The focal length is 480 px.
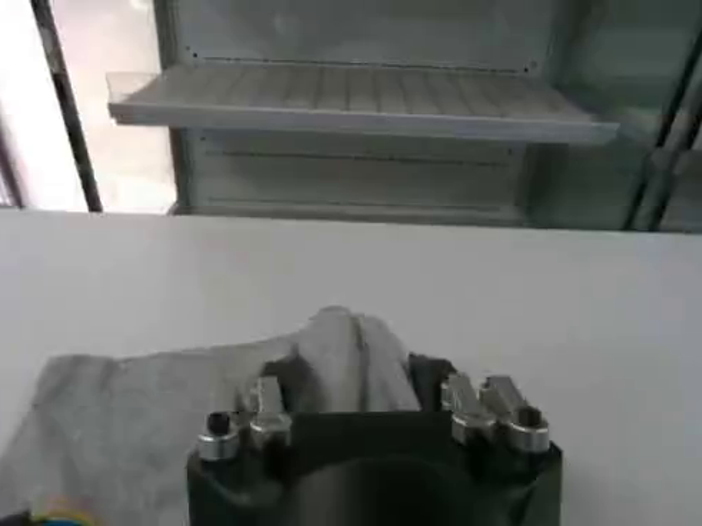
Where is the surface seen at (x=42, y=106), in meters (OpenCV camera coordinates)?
(-0.969, -0.490, 1.471)

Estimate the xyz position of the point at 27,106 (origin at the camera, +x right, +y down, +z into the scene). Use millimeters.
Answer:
(-1018, -492, 1476)

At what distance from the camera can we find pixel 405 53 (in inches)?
42.25

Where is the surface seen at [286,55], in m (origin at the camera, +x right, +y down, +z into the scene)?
(-0.147, -0.471, 1.079)

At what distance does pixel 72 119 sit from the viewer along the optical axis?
0.75 meters

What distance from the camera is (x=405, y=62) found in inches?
42.32

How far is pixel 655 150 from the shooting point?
0.77 m

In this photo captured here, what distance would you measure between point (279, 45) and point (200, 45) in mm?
180

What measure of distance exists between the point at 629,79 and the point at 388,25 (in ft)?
1.68

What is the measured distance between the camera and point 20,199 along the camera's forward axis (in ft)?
5.45

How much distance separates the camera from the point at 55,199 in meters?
1.66

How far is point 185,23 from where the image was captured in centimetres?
106.8

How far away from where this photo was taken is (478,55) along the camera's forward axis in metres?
1.07

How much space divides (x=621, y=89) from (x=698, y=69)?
16.5 cm

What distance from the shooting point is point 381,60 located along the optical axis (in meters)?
1.07
